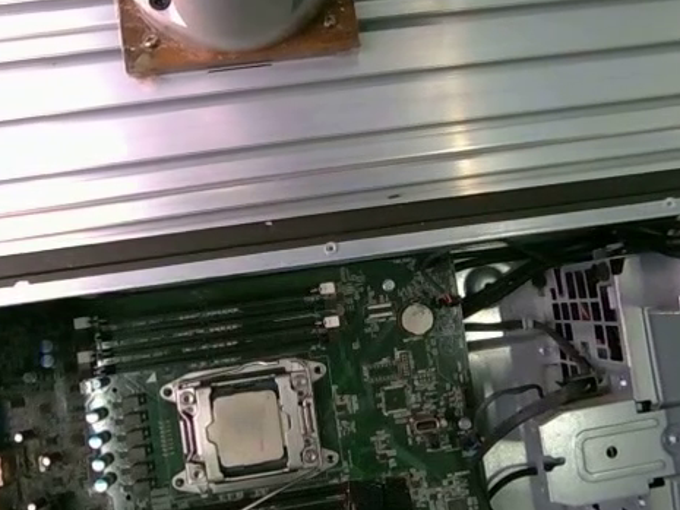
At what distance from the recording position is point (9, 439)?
1.139 ft

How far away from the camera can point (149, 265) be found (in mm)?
217

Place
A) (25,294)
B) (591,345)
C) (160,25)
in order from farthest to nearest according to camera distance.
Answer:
(160,25) > (591,345) > (25,294)

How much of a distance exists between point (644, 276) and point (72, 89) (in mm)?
374

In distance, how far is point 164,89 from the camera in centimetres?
40.0

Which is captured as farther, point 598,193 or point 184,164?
point 184,164

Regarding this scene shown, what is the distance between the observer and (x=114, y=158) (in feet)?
1.296

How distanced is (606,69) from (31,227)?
0.416m

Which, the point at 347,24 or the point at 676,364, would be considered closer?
the point at 676,364

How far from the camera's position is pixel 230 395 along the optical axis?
13.83 inches

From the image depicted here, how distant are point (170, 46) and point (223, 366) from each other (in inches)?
8.46

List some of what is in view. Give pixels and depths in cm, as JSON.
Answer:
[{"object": "board", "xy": [386, 390], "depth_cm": 36.5}, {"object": "cover", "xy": [192, 434], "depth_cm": 35.0}]

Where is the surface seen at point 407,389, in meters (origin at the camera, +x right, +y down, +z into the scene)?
(0.043, 0.086, 0.366)

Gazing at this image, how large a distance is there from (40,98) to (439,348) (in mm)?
314

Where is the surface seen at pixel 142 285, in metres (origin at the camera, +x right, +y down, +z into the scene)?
(-0.073, 0.012, 0.216)

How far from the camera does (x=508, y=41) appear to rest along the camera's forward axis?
41.9 centimetres

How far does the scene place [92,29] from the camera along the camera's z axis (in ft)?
1.313

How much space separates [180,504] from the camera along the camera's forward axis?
1.144ft
